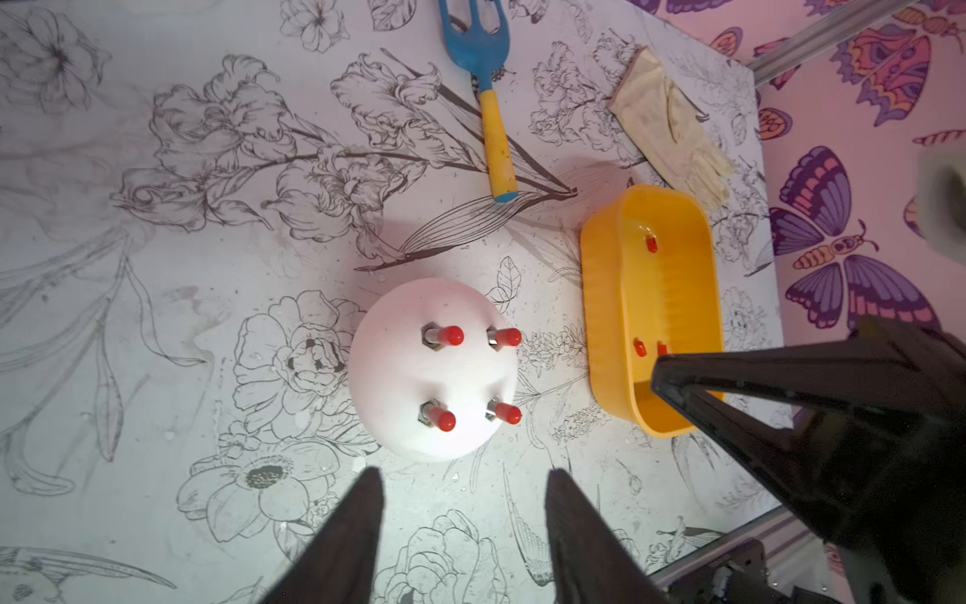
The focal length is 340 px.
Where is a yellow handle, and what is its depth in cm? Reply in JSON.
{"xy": [494, 135], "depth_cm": 33.6}
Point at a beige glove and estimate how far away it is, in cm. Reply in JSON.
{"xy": [652, 107], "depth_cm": 47.8}
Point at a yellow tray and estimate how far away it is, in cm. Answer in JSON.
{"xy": [649, 292], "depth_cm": 44.2}
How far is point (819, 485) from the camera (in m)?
0.132
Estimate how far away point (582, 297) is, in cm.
39.4
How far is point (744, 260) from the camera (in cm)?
56.0
